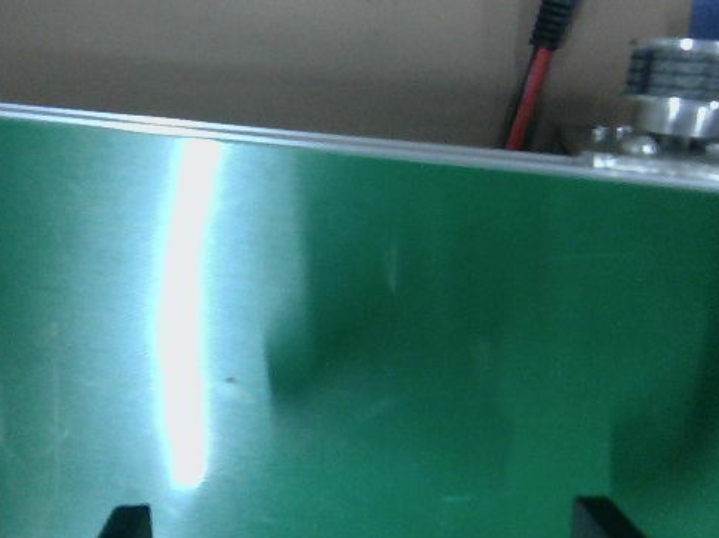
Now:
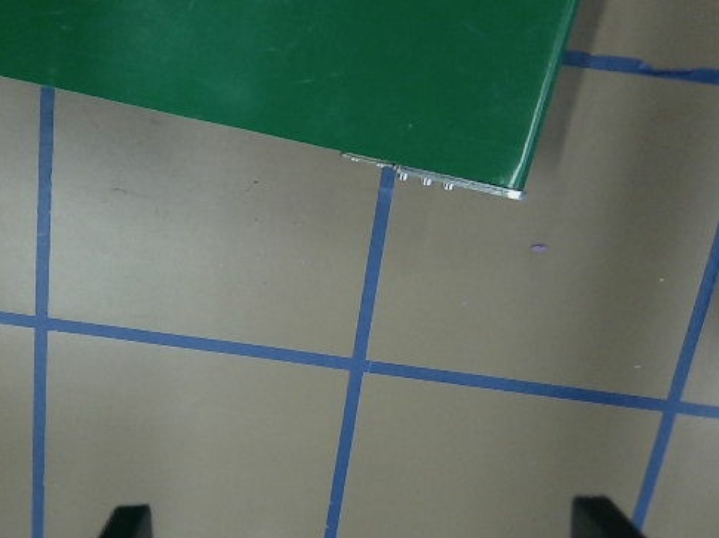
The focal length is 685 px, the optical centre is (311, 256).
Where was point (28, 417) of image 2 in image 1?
out of view
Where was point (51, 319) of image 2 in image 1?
out of view
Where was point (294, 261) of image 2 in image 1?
out of view
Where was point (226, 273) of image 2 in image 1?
out of view
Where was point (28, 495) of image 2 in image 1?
out of view
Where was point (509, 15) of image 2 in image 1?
out of view
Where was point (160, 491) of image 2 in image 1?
out of view
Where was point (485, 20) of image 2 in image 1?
out of view
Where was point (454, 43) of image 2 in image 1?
out of view
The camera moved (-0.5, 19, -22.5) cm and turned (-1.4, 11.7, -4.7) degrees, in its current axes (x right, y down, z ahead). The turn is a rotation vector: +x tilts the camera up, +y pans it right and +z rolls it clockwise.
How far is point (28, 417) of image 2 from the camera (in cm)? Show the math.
In image 1: out of view, so can't triangulate
Depth: about 54.8 cm
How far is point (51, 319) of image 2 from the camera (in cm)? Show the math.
In image 1: out of view, so can't triangulate
Depth: about 52.5 cm
